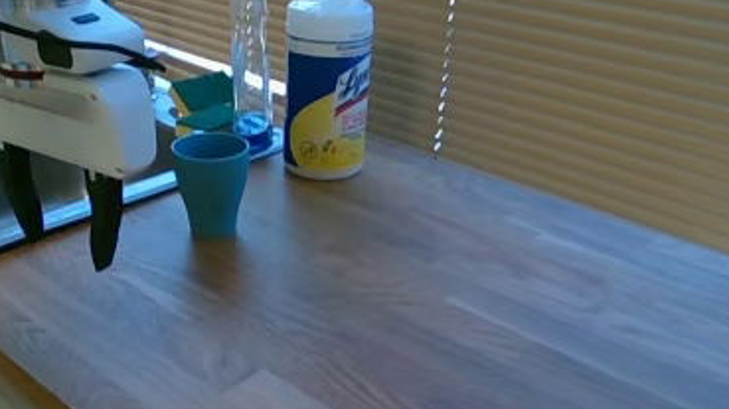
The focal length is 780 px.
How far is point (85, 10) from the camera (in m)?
0.552
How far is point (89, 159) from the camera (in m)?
0.578
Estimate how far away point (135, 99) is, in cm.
55.0
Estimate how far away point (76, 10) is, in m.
0.547
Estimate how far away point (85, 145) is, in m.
0.574
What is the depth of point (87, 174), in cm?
59.9
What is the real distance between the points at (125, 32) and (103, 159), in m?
0.090
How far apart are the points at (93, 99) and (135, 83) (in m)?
0.032
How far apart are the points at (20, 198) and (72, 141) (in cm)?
11.2
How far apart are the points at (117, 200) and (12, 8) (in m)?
0.161
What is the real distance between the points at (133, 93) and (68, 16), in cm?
6.8
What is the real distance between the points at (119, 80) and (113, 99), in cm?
1.7
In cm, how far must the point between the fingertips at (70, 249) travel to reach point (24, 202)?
5.6
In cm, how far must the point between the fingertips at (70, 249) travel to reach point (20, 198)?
6.0
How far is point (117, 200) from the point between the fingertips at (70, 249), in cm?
8.4
